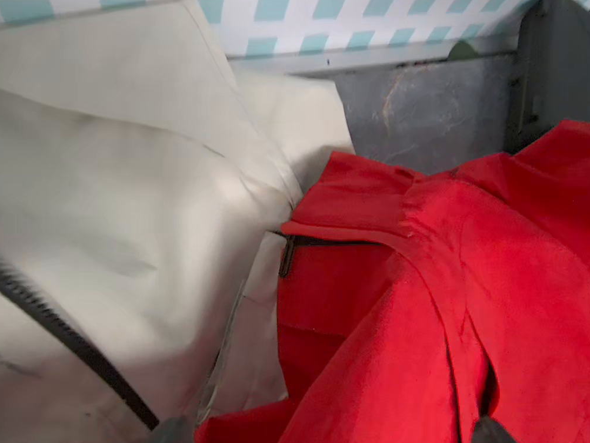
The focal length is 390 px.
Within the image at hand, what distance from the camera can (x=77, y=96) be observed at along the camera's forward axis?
266 millimetres

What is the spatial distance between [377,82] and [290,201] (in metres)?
0.201

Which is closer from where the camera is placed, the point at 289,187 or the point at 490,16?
the point at 289,187

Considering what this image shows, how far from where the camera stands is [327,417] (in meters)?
0.168

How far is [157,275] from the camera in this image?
0.231 meters

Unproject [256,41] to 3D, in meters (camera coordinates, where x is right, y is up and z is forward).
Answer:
(-0.035, 0.164, 0.386)

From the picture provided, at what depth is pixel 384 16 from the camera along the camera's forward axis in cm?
41.9

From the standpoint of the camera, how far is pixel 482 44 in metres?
0.521

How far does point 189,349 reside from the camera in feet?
0.747

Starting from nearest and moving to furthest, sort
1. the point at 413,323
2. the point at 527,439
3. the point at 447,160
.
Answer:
the point at 413,323 < the point at 527,439 < the point at 447,160

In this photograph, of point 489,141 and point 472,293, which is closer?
point 472,293

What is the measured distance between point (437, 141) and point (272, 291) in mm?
259

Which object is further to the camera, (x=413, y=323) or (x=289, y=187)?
(x=289, y=187)

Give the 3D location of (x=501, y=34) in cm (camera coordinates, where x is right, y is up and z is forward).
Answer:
(29.7, 25.0, 53.8)

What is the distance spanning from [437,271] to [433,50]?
351 millimetres

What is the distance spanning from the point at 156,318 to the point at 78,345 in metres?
0.039

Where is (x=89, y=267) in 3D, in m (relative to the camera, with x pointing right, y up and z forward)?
(-0.103, -0.022, 0.211)

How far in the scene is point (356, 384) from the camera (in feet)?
0.573

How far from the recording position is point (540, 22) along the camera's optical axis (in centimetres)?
46.2

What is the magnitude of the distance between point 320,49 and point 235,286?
288 millimetres

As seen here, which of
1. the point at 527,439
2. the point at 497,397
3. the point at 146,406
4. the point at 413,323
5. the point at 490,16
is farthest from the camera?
the point at 490,16

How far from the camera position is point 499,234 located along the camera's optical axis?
11.65 inches

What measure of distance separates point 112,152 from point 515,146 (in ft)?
1.303
